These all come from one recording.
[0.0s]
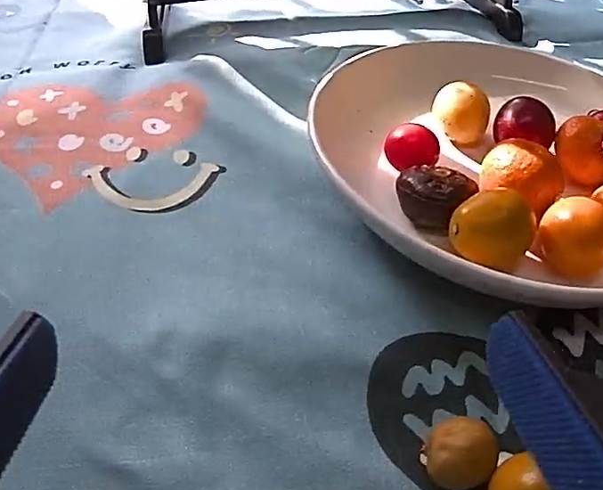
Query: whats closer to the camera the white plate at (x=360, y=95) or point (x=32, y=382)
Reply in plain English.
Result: Checking the white plate at (x=360, y=95) against point (x=32, y=382), the one with less depth is point (x=32, y=382).
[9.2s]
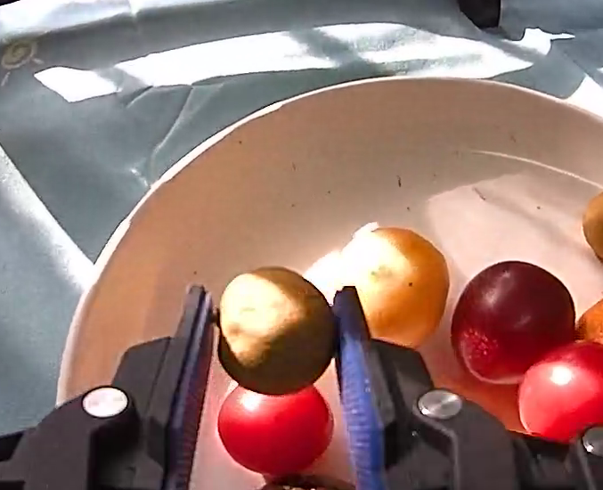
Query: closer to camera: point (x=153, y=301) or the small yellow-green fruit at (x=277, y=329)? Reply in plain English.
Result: Of point (x=153, y=301) and the small yellow-green fruit at (x=277, y=329), the camera is closer to the small yellow-green fruit at (x=277, y=329).
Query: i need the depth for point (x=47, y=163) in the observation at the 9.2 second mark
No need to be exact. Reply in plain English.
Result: Point (x=47, y=163) in the observation at the 9.2 second mark sits 220 millimetres from the camera.
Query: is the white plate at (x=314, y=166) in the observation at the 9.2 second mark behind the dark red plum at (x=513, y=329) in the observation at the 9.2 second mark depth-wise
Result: Yep
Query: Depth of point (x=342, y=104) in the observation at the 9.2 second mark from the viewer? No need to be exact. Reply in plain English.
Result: Point (x=342, y=104) in the observation at the 9.2 second mark sits 212 millimetres from the camera.
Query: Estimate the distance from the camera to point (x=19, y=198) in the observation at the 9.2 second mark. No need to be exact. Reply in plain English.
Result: The distance from the camera to point (x=19, y=198) in the observation at the 9.2 second mark is 209 millimetres.
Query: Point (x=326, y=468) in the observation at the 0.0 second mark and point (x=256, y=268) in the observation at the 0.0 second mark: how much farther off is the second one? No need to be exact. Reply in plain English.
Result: The depth gap between point (x=326, y=468) in the observation at the 0.0 second mark and the farther point (x=256, y=268) in the observation at the 0.0 second mark is 70 millimetres.
